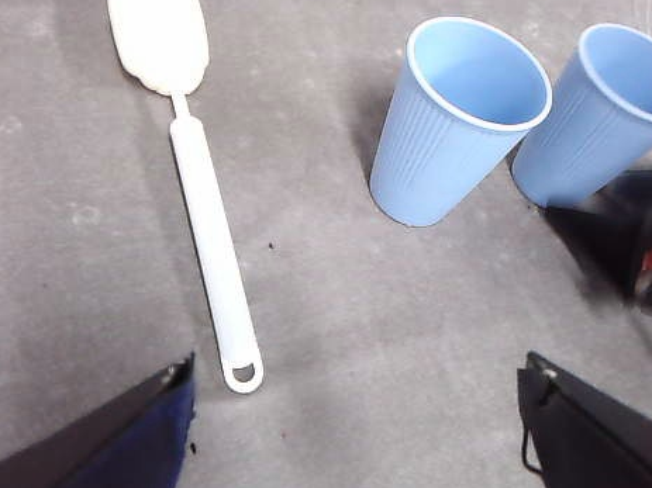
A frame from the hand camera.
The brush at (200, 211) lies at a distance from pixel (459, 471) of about 19 cm.
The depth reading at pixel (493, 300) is 39 cm.
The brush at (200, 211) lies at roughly 35 cm from the camera.
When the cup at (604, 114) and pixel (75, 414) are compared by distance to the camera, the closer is pixel (75, 414).
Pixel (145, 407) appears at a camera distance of 11 cm.
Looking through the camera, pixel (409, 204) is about 39 cm away.
